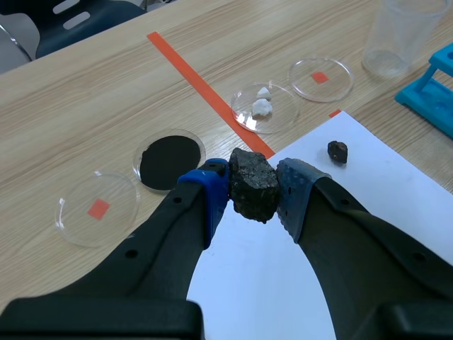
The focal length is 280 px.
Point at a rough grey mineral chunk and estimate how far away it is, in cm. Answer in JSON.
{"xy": [253, 183], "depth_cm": 13.7}
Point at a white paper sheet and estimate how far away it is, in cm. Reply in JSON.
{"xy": [255, 287], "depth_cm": 26.6}
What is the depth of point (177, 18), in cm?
50.5
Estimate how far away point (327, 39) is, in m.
0.46
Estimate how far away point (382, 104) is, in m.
0.38
